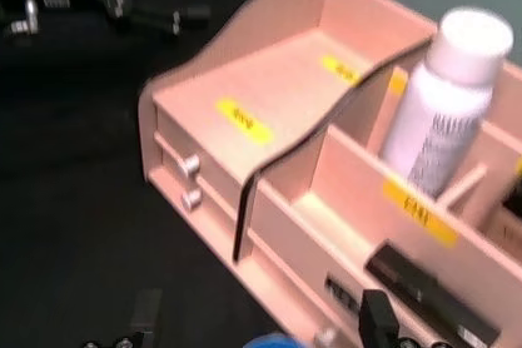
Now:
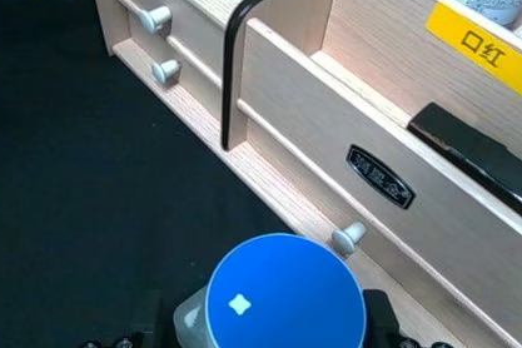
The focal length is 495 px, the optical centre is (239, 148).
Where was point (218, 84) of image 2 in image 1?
[232, 217]
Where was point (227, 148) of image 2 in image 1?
[237, 263]
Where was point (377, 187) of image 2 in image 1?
[345, 305]
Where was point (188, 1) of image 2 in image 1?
[214, 158]
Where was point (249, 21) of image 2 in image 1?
[259, 183]
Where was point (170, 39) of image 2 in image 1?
[198, 178]
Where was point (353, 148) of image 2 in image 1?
[329, 276]
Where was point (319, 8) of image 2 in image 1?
[308, 166]
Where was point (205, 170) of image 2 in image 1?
[219, 279]
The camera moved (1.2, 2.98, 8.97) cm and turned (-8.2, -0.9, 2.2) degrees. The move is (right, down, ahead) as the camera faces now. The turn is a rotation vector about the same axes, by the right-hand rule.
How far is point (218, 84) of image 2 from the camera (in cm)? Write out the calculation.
In image 1: (232, 217)
Lens distortion: small
With the camera's turn undone = (232, 217) rotated by (8.2, 0.9, -2.2) degrees = (241, 146)
Parallax in y = 146 - 84 = 62 px
Pixels from centre = 146 - 148 = -2 px
Depth = (focal length * move down - pixels from centre * move ahead) / parallax = (495 * 2.98 - (-2) * 8.97) / 62 = (1475.1 - (-17.94)) / 62 = 1493.04 / 62 = 24.1 cm
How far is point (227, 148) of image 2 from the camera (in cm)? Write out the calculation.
In image 1: (237, 263)
Lens distortion: small
With the camera's turn undone = (237, 263) rotated by (8.2, 0.9, -2.2) degrees = (248, 190)
Parallax in y = 190 - 148 = 42 px
Pixels from centre = 190 - 148 = 42 px
Depth = (focal length * move down - pixels from centre * move ahead) / parallax = (495 * 2.98 - 42 * 8.97) / 42 = (1475.1 - 376.74) / 42 = 1098.36 / 42 = 26.2 cm
